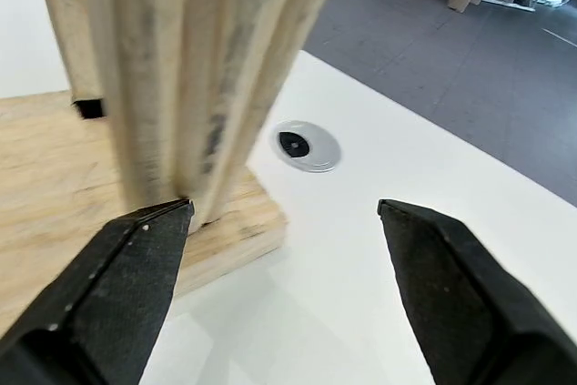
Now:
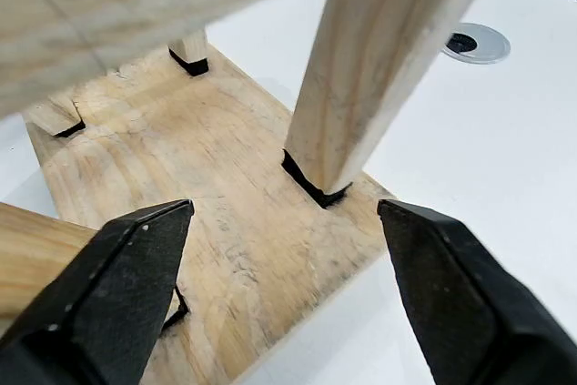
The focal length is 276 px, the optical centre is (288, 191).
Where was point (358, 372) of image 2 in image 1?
out of view
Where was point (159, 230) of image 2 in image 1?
on the gripper
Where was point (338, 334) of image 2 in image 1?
out of view
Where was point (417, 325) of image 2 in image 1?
on the gripper
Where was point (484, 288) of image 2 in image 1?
on the gripper
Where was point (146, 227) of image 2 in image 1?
on the gripper
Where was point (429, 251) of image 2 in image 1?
on the gripper
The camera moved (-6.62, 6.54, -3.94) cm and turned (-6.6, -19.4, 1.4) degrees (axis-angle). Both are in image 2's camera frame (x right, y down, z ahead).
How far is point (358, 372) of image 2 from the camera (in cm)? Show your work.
In image 1: out of view, so can't triangulate
Estimated depth ≈ 12.6 cm
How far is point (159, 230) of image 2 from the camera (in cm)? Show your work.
In image 1: it moves with the camera, so can't triangulate
Estimated depth ≈ 7.8 cm
